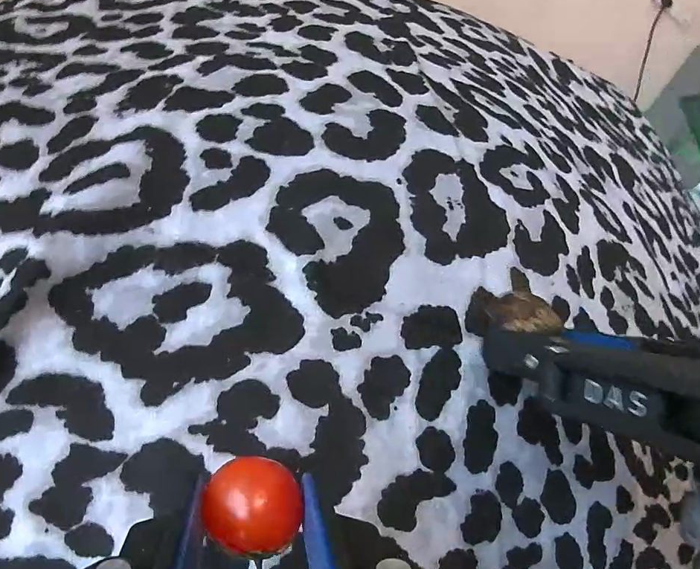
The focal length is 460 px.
Query: Which is nearer to us in this shot, the spot at pixel (529,277) or the cloth at (184,189)?
Result: The cloth at (184,189).
Query: I wonder if the small red tomato at (252,506) is further away from the camera than the spot at pixel (397,303).
Result: No.
Query: How far does the spot at pixel (242,453) lie from the point of view of this shot? Roughly is fine.
Result: Roughly 16 centimetres.
Query: please estimate depth for the spot at pixel (632,332)
Roughly is fine.
Result: Roughly 27 centimetres.
Query: Along the viewing direction, how far away is the spot at pixel (431,543)? Roughly is fine.
Result: Roughly 17 centimetres.
Query: i need the depth for the spot at pixel (283,427)
Roughly is fine.
Result: Roughly 17 centimetres.
Query: Taking 9.8 centimetres as the threshold, is the spot at pixel (410,407) beyond it from the camera?
Result: Yes.
